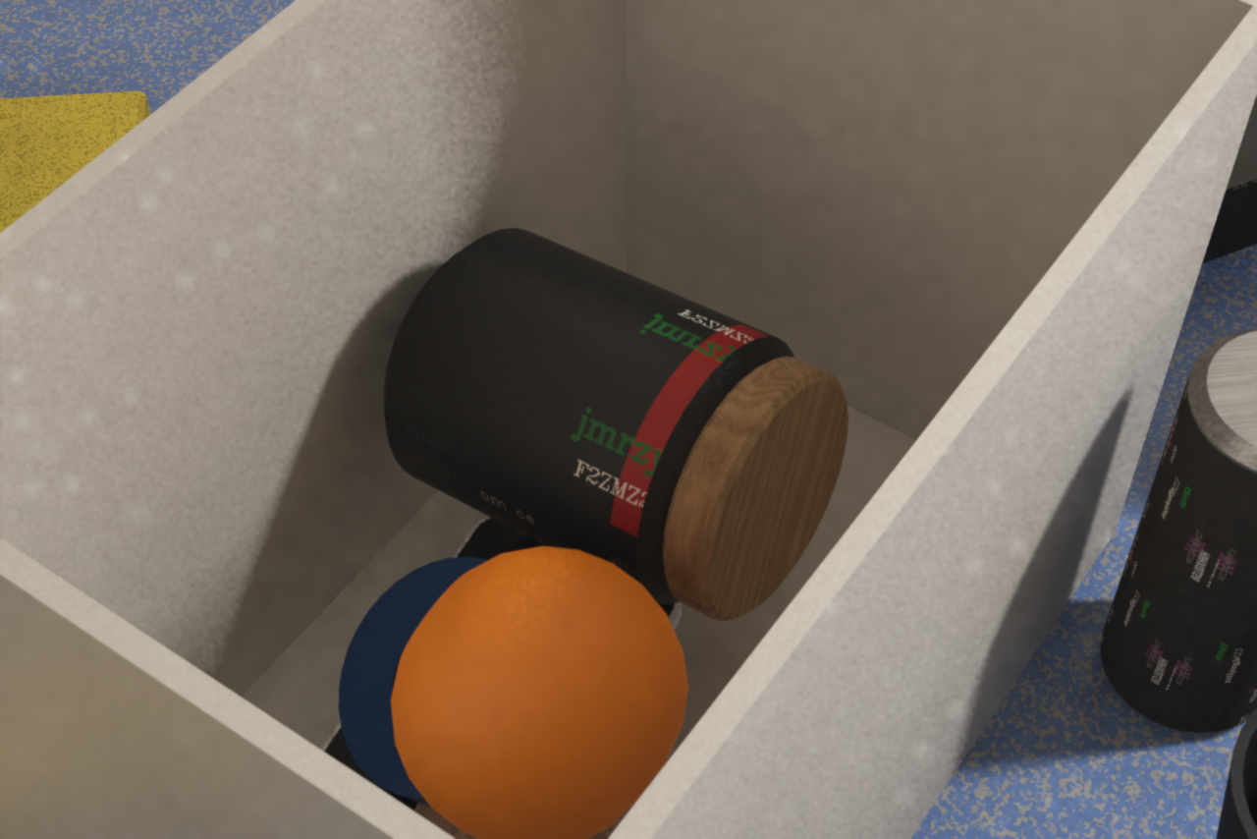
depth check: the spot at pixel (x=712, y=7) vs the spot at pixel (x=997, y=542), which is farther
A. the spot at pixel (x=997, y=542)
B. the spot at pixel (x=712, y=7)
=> B
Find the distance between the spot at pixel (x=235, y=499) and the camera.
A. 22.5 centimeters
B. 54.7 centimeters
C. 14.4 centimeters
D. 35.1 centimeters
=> B
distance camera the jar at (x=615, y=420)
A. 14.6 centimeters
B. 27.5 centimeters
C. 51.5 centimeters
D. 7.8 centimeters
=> C
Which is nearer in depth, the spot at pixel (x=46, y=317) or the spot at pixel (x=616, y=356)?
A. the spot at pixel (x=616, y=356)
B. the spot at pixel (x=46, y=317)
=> B
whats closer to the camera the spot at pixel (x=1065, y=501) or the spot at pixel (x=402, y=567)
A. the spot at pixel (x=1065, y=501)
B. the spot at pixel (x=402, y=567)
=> A
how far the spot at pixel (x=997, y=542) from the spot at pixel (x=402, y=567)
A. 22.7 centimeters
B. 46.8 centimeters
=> A
